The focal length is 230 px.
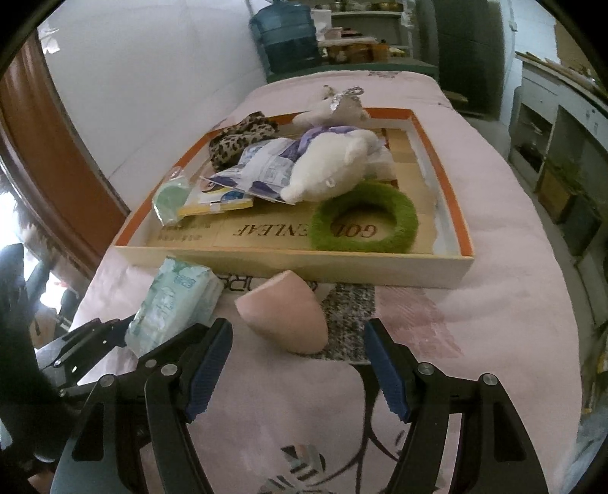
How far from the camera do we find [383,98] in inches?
14.03

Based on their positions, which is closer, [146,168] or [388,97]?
[146,168]

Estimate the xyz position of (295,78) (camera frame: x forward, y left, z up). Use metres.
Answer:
(0.535, 0.016, 0.529)

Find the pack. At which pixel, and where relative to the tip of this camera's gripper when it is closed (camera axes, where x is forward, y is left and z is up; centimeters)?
(175, 300), offset (-0.5, 7.6, 1.2)

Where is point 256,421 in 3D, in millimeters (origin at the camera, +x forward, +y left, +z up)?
(106, 24, -90)

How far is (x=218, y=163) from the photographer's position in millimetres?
215

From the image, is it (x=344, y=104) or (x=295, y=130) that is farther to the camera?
(x=295, y=130)

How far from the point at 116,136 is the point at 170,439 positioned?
40.1 centimetres

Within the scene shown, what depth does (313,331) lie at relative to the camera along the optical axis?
0.378ft

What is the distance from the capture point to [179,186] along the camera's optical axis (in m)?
0.203

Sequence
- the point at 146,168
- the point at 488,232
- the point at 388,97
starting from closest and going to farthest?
the point at 488,232, the point at 146,168, the point at 388,97

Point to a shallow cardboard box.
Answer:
[266, 262]

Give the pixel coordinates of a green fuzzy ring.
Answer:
(365, 220)

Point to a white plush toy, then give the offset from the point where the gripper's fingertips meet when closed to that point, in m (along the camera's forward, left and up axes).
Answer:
[327, 167], offset (-0.003, -0.014, 0.089)

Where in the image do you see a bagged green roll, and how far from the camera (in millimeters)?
[171, 198], 199 millimeters

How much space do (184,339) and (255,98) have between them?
640 millimetres

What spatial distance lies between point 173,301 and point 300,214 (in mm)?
118

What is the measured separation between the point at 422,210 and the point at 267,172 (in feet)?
0.403

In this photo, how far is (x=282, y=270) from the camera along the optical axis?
14.7cm

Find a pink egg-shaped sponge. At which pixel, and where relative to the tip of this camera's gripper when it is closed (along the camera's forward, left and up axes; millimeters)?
[285, 315], offset (-16, 8, 9)

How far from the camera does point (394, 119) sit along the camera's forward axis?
240mm

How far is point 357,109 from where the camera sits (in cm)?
17.0

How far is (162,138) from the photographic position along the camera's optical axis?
0.343 m
